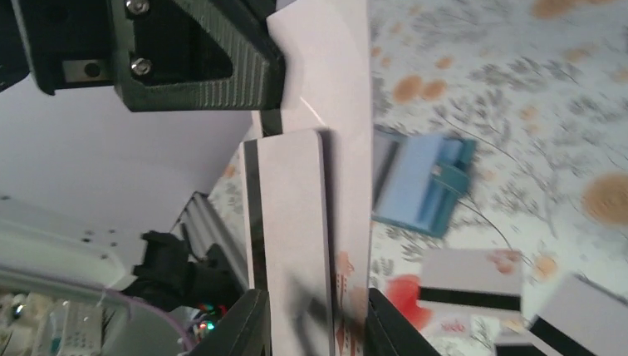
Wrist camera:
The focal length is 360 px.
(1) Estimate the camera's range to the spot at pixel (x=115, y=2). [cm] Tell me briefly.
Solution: 12.0 cm, roughly.
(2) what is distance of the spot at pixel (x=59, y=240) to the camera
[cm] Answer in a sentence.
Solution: It's roughly 38.9 cm from the lens.
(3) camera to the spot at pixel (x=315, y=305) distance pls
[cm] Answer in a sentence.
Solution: I'd say 9.8 cm.
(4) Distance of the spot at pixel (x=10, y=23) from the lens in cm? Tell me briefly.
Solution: 18.6 cm, roughly.
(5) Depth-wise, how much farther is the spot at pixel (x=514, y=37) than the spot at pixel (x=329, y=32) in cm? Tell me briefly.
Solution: 29.3 cm more distance.
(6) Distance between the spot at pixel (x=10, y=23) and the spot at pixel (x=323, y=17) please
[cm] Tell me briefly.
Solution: approx 20.1 cm
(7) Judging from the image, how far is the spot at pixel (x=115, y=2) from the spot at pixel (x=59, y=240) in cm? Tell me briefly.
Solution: 36.8 cm or so.
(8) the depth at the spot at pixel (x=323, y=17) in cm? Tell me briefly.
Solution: Approximately 7.9 cm.
